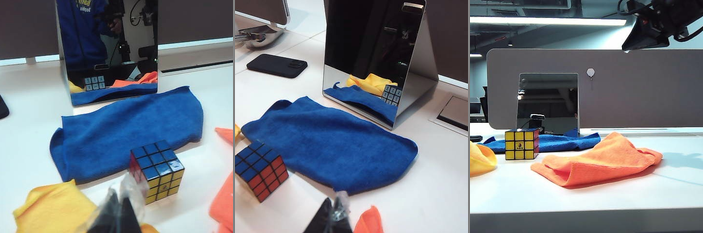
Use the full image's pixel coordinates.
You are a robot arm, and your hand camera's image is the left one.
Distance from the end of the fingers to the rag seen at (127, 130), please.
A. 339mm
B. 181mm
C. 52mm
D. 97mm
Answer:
A. 339mm
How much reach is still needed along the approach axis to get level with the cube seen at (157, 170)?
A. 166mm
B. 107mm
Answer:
A. 166mm
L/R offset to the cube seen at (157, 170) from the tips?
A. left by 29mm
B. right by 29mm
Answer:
B. right by 29mm
